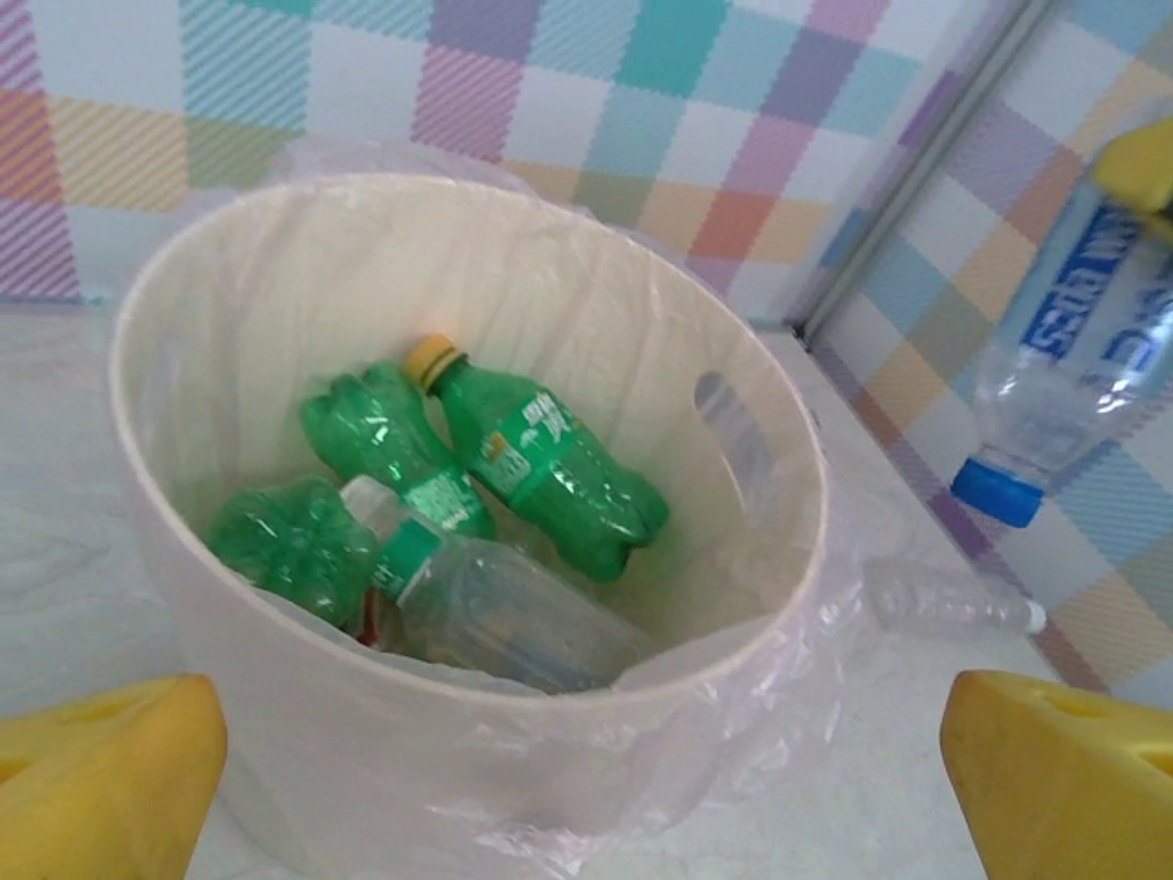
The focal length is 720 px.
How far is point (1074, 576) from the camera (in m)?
0.747
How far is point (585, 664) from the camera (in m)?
0.310
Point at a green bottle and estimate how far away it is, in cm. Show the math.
Position in the image: (523, 444)
Edges: (416, 347), (635, 547)
Apparent size = √((635 − 416)² + (547 − 347)²) = 297 px
Real size ≈ 15.9 cm
Depth = focal length × real size / apparent size = 720 × 15.9 / 297 = 38.5 cm
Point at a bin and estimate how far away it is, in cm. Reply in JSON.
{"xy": [380, 765], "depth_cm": 17.5}
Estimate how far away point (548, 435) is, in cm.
36.7
